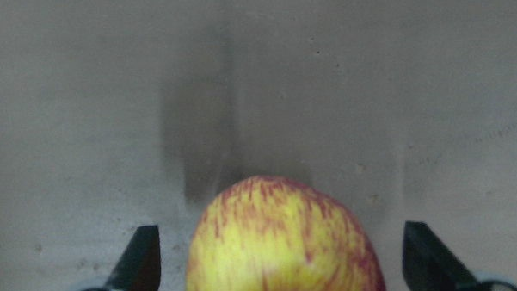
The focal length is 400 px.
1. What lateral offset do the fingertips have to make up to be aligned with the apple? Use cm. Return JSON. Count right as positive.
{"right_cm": -0.5}
